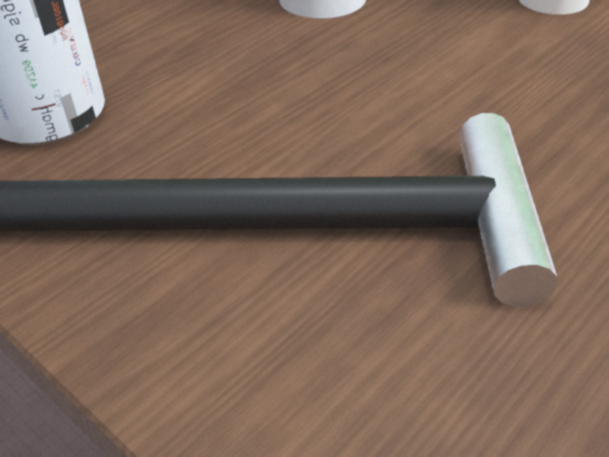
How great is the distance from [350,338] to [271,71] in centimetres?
22.1

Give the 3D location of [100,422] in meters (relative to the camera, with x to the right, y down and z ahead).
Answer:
(-0.080, 0.075, 0.279)

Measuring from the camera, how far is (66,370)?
11.68 inches

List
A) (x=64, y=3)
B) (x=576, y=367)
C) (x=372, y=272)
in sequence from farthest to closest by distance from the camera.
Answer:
(x=64, y=3)
(x=372, y=272)
(x=576, y=367)

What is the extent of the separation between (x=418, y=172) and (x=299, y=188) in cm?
7.9

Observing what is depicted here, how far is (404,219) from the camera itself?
1.107ft

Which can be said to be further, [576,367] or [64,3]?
[64,3]

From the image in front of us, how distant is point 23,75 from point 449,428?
0.277 metres

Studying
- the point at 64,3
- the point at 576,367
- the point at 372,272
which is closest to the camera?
the point at 576,367

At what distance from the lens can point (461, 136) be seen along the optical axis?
379 mm

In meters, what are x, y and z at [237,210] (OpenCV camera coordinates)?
(-0.032, -0.008, 0.338)

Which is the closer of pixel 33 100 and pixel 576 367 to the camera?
pixel 576 367

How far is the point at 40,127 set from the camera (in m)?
0.399

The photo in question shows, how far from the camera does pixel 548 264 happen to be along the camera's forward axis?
11.77 inches

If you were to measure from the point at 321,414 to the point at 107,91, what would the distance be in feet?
0.886

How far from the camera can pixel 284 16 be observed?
0.518 metres

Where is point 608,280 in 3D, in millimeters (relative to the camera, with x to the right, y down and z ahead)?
(137, 23, 323)

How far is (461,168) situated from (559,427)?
0.515 feet

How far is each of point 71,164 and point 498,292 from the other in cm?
24.0

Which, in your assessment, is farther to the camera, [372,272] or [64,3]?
[64,3]

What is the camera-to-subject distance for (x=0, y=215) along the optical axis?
343 millimetres

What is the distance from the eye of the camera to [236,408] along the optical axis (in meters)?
0.281

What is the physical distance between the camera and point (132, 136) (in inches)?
16.38
